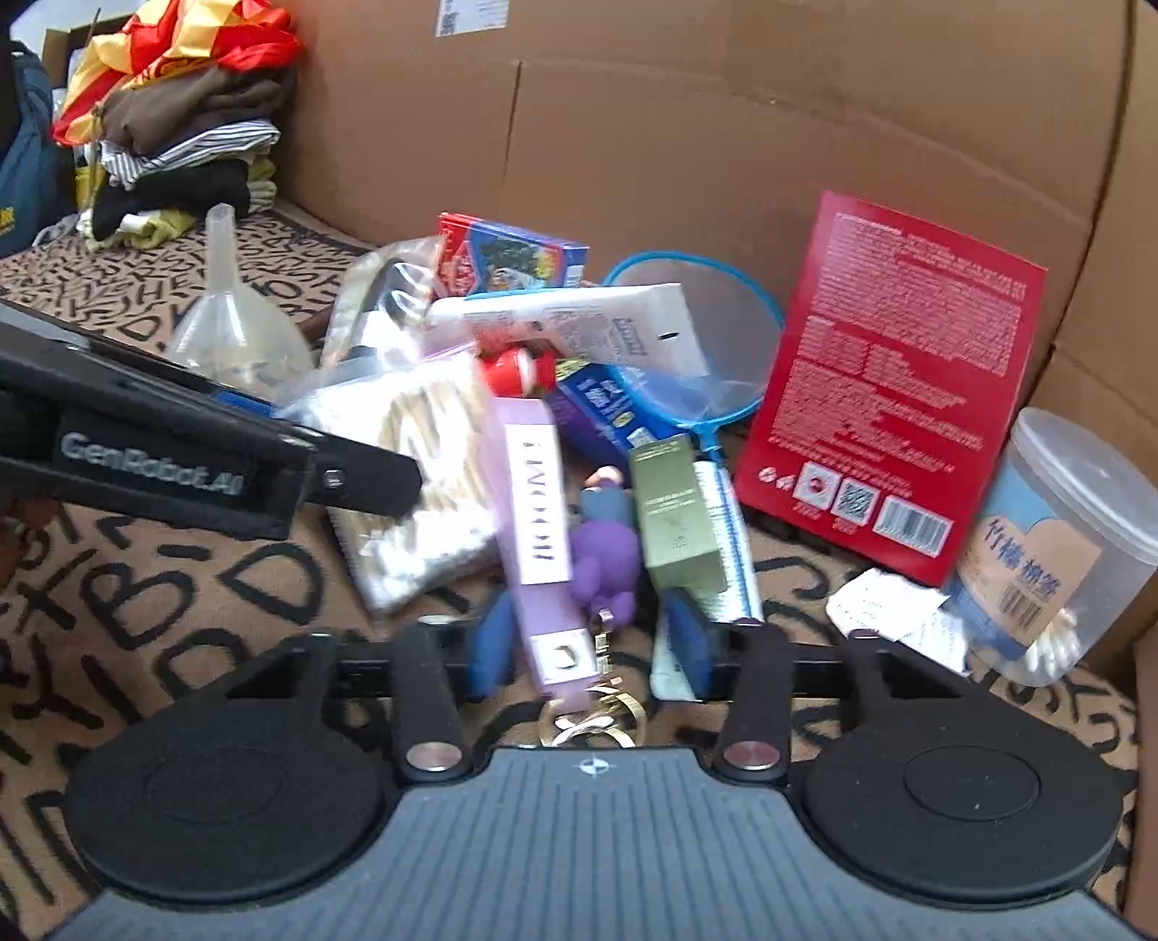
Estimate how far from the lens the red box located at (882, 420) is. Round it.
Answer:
19 centimetres
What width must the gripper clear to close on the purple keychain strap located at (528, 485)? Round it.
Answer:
2 centimetres
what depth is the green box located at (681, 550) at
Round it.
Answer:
16 centimetres
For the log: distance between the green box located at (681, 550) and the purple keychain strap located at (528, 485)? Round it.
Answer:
5 centimetres
